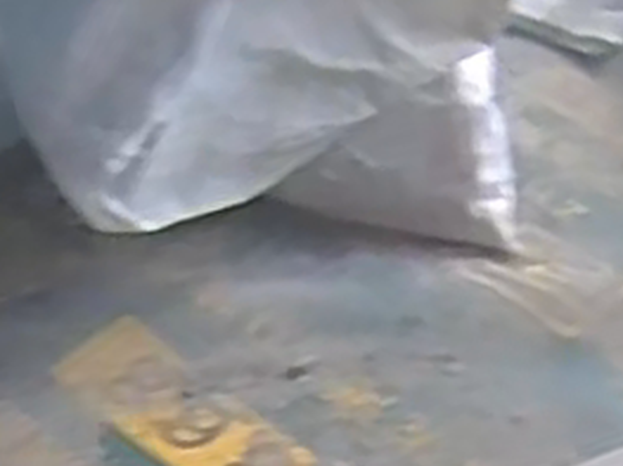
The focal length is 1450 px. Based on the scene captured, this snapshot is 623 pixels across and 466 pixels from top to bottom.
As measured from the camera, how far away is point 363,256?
0.957 meters

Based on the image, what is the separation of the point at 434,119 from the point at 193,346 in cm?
22.7

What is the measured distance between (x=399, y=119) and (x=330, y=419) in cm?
21.7

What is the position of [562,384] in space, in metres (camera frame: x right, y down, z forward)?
(0.155, 0.093, 0.900)

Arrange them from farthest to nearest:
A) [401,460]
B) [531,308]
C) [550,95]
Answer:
[550,95]
[531,308]
[401,460]

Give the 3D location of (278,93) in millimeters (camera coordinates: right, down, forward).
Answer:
(-21, -88, 909)

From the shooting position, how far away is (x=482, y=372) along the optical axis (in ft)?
2.935

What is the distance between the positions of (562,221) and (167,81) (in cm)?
32.6

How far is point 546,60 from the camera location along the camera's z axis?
4.068ft

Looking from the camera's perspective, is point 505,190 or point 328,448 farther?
point 505,190

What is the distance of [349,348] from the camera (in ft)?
2.936

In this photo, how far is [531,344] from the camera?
91.5cm

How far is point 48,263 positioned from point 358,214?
8.26 inches

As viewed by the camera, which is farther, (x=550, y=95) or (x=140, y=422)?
(x=550, y=95)

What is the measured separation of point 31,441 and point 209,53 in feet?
0.829

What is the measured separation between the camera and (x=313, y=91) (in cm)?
92.8

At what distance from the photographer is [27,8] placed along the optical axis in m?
0.858

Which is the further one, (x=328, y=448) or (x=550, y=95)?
(x=550, y=95)

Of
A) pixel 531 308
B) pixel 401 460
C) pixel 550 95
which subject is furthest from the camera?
pixel 550 95

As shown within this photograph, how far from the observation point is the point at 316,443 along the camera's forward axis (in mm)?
839

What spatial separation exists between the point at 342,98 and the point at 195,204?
12.3 cm

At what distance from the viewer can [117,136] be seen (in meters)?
0.830

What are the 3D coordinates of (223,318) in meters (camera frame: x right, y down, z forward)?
(-0.055, 0.053, 0.903)
